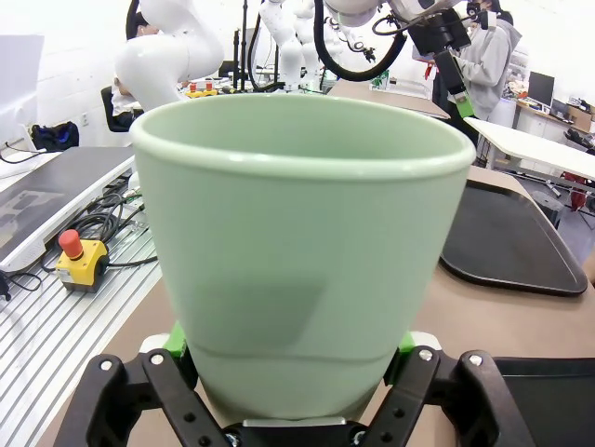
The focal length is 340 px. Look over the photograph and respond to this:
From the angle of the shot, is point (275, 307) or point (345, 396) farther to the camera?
point (345, 396)

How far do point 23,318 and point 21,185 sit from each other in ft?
1.709

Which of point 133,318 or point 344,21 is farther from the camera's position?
point 344,21

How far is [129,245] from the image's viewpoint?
0.634 metres

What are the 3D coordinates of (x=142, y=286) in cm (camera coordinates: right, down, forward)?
(-27.8, 9.6, 55.2)

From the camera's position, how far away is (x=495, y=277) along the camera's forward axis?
1.259ft

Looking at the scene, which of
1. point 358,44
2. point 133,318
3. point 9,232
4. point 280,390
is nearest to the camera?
point 280,390

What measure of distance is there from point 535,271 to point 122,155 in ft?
3.455

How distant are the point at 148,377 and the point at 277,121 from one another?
0.320 ft

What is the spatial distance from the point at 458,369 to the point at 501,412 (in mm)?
24

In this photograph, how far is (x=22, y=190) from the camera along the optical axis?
0.710 metres

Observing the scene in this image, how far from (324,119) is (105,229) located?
2.122 ft

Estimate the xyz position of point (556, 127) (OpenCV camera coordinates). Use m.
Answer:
(2.868, -1.174, 2.813)

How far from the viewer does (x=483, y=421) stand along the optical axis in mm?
74

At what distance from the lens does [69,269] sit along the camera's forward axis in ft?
1.570

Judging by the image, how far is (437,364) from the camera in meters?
0.093

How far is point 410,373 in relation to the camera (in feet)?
0.293

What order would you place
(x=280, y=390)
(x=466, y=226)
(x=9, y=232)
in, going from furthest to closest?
1. (x=9, y=232)
2. (x=466, y=226)
3. (x=280, y=390)

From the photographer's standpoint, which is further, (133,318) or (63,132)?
(63,132)

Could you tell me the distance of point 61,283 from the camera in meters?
0.523

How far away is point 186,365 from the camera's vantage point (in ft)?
0.336

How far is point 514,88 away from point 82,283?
486.0 cm

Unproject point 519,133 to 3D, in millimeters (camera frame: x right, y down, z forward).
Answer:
(1074, -482, 1339)
